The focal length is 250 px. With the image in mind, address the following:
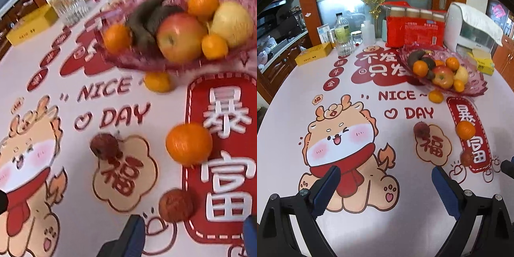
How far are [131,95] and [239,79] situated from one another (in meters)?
0.143

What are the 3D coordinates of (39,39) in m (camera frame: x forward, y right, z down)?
(0.626, -0.261, -0.248)

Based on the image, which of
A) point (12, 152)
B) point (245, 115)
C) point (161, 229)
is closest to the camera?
point (161, 229)

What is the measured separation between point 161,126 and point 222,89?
8.5 centimetres

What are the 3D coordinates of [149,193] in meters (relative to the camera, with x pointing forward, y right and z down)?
(0.240, 0.020, 0.065)

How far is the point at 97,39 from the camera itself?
324 millimetres

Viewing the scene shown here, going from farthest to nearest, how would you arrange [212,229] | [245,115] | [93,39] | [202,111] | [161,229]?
[93,39] > [202,111] > [245,115] > [161,229] > [212,229]

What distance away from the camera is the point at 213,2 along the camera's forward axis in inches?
10.26

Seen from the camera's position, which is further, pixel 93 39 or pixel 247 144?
pixel 93 39

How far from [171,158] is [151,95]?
0.099 m

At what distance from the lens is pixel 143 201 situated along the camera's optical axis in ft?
0.778

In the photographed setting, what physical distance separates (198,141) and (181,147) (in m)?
0.016

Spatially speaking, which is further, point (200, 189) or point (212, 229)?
point (200, 189)

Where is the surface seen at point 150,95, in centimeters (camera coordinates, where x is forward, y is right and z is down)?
(31.6, 2.7, -4.4)

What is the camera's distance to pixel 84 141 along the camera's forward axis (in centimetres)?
32.0

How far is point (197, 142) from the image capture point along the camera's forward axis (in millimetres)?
212

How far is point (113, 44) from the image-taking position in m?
0.290

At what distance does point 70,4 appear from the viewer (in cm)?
56.6

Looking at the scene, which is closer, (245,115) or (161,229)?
(161,229)

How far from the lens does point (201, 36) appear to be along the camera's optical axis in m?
0.276

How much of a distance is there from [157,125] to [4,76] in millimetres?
521

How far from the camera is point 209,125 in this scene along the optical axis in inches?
9.95

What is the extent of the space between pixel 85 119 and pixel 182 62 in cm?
15.3
